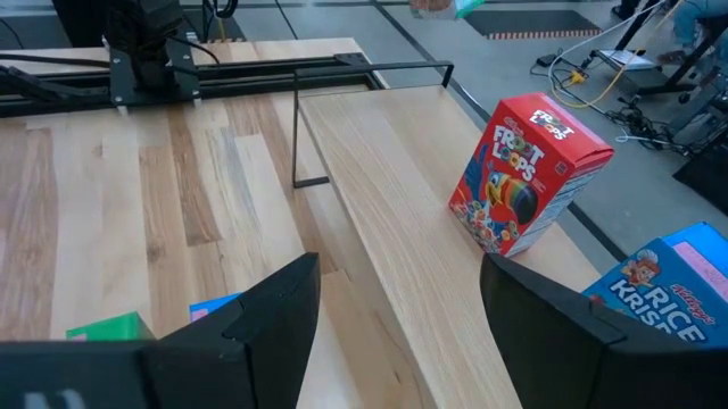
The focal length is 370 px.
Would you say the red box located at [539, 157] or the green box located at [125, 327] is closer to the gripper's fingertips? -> The red box
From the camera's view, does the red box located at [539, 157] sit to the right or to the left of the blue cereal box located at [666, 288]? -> Left
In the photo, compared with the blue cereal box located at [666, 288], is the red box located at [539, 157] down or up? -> Up
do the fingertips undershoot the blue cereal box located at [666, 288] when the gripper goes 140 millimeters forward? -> No
